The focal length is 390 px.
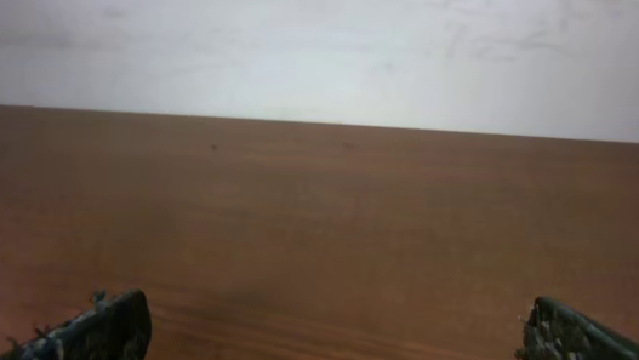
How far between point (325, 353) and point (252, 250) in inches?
5.27

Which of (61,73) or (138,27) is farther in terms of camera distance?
(61,73)

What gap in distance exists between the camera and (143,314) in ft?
0.316

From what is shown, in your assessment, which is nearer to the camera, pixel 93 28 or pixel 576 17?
pixel 576 17

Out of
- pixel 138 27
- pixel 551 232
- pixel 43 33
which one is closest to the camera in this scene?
pixel 551 232

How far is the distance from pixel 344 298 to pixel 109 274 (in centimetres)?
21.4

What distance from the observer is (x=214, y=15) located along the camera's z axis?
60.4 cm

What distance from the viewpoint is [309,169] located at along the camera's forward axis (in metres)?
0.511

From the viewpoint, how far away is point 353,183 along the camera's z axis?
1.559ft

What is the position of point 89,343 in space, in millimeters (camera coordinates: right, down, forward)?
(-43, 30, 76)

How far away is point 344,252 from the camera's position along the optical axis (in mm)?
369

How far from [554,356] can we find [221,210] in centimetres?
39.4

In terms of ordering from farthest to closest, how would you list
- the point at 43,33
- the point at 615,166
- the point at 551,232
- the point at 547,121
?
the point at 43,33
the point at 547,121
the point at 615,166
the point at 551,232

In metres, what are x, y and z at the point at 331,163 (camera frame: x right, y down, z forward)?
(0.017, -0.023, 0.525)

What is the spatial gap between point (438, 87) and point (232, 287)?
40.7 cm

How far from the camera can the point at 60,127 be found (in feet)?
2.255

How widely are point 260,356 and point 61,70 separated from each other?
2.297ft

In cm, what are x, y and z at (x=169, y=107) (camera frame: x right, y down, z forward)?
(-26.7, -13.0, 71.2)

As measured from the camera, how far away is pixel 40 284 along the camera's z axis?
0.361m

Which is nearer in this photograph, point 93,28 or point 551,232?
point 551,232

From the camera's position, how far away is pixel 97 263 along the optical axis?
0.379 m

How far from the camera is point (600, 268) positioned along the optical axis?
0.328 m

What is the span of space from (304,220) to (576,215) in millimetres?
283
